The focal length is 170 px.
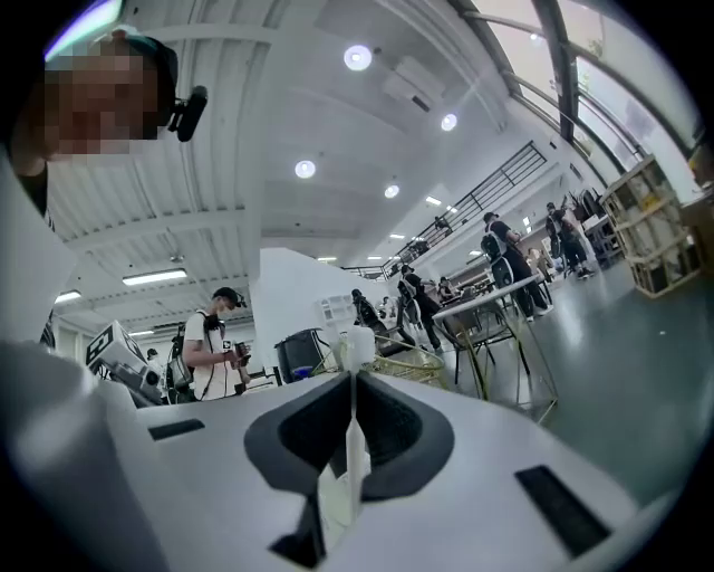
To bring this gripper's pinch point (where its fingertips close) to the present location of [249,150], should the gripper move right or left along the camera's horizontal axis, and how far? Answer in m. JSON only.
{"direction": "left", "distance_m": 0.915}

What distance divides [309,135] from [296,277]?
12.135 ft

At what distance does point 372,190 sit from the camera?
5.71 m

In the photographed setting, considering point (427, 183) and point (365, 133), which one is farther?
point (427, 183)

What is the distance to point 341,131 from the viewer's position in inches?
137.56

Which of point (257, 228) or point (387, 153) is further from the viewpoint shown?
point (387, 153)

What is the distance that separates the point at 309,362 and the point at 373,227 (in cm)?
669.3

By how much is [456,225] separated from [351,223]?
4216 mm

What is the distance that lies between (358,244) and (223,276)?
6609 millimetres

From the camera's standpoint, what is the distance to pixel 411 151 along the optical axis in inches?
175.80

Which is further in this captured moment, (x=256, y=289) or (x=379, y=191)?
(x=379, y=191)

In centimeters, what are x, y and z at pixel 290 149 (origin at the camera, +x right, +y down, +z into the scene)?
(-176.3, -364.2, 354.4)

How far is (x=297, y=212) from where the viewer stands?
18.623 feet

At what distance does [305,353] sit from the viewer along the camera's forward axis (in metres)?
2.51

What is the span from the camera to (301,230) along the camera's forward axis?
6.58 meters

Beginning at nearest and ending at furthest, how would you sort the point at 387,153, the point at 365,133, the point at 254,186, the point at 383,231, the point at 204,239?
the point at 254,186 < the point at 204,239 < the point at 365,133 < the point at 387,153 < the point at 383,231

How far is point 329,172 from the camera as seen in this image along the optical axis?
4598 millimetres

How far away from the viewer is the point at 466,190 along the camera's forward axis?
4.58 m

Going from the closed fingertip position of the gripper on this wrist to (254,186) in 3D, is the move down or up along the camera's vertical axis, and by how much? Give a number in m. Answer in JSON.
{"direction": "up", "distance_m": 1.074}

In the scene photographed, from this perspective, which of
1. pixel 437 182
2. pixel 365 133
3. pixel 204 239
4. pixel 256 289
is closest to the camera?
pixel 204 239

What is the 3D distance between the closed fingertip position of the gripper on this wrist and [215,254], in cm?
320.7

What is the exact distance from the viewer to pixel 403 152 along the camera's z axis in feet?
14.65

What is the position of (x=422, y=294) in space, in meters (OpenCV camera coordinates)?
(1.073, 0.122, 2.680)

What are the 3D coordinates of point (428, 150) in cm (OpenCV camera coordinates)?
(238.6, -456.2, 445.8)

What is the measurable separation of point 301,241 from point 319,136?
14.534ft

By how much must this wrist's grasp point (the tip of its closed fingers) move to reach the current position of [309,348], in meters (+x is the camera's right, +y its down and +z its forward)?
(-0.758, 0.923, 2.448)

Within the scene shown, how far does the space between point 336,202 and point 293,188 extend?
1655 millimetres
